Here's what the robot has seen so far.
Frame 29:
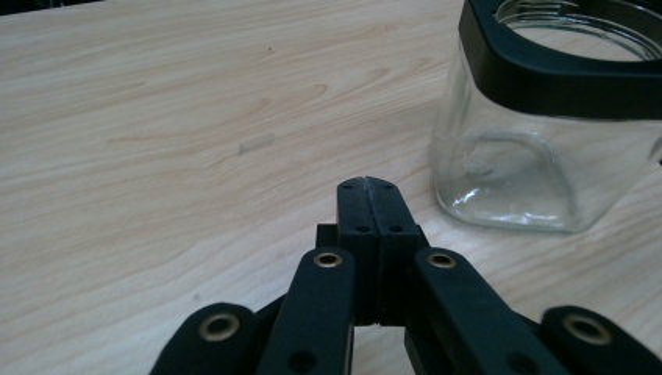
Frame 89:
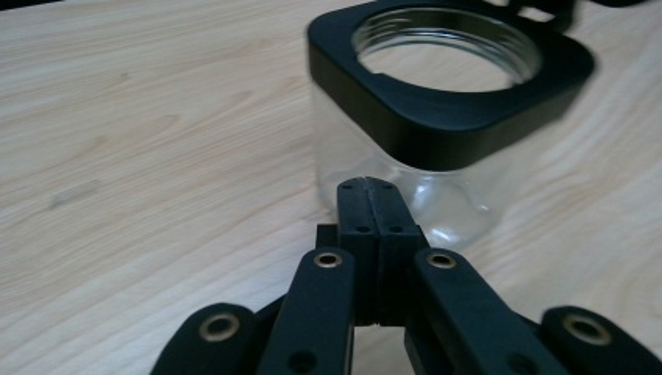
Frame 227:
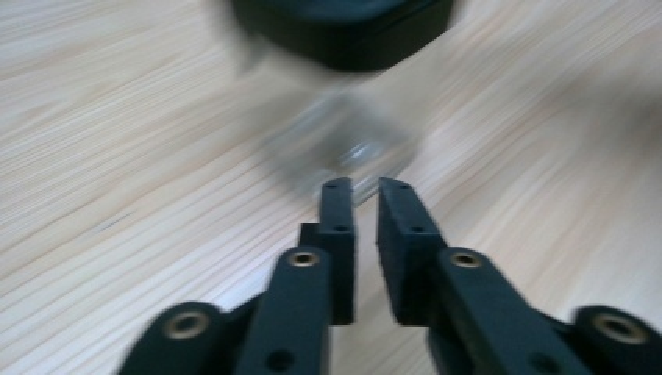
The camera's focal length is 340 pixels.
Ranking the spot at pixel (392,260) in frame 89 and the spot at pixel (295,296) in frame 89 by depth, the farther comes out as the spot at pixel (392,260) in frame 89.
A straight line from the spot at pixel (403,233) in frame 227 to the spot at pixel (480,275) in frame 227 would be 0.019 m long.
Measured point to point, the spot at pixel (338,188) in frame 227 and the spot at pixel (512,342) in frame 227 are 0.072 m apart.
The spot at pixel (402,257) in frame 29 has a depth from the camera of 0.084 m.
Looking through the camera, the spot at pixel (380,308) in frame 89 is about 0.087 m away.
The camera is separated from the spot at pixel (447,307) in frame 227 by 0.066 m.
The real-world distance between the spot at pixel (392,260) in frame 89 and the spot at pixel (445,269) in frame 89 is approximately 0.016 m.
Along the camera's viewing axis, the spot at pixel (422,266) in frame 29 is 0.072 m out.
